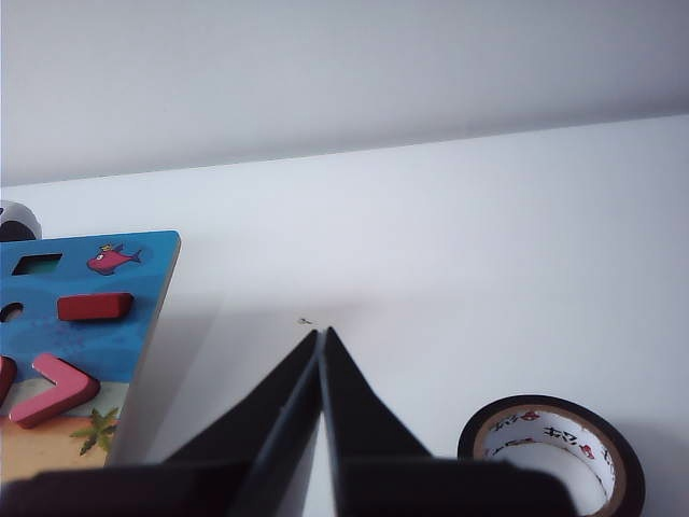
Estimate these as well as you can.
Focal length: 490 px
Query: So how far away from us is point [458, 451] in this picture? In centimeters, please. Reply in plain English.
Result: From the look of it, point [458, 451] is 20.6 centimeters from the camera.
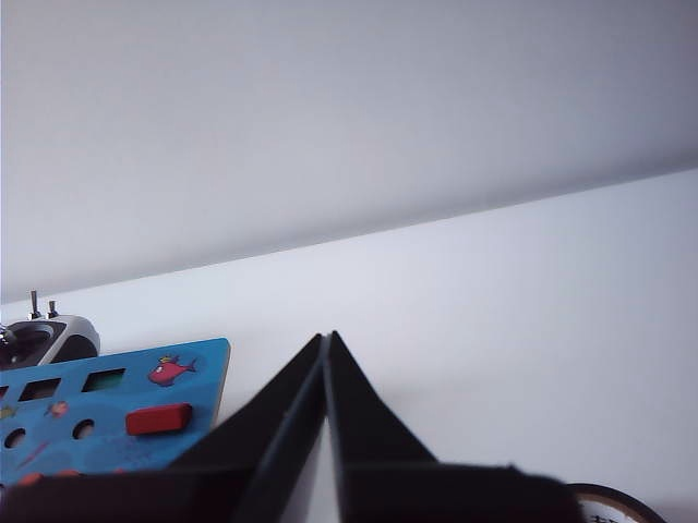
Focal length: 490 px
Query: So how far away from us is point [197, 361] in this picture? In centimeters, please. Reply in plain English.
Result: From the look of it, point [197, 361] is 30.9 centimeters from the camera.
